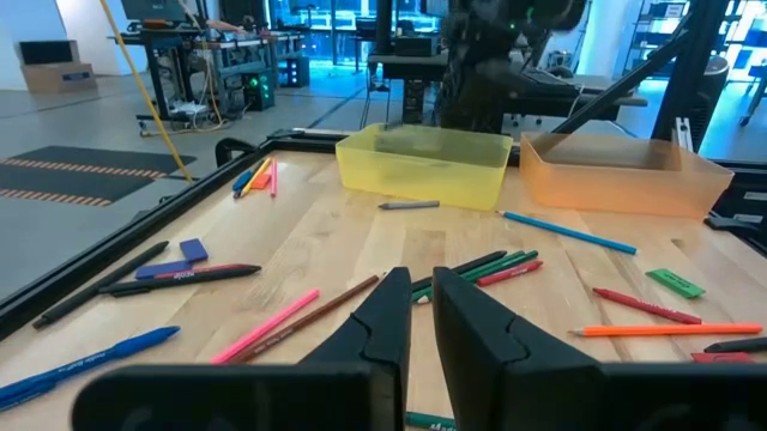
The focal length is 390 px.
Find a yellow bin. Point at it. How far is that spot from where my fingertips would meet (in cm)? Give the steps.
Where the fingertips would meet: at (422, 287), depth ≈ 11.0 cm
Yellow bin: at (414, 162), depth ≈ 55.7 cm
Ahead = object depth - fingertip depth = 55.7 - 11.0 = 44.7 cm
Right of the fingertips ≈ 2.9 cm
Down from the fingertips ≈ -10.2 cm
Straight-line distance = √(ahead² + right² + down²) = √(44.7² + 2.9² + (-10.2)²) = 45.9 cm
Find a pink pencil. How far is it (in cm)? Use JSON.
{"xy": [261, 329], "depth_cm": 32.0}
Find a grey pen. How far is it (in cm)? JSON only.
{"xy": [396, 205], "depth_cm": 54.5}
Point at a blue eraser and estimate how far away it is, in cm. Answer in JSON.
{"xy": [193, 249], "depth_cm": 42.6}
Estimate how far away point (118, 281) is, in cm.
37.9
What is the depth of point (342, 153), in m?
0.588
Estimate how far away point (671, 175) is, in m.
0.518
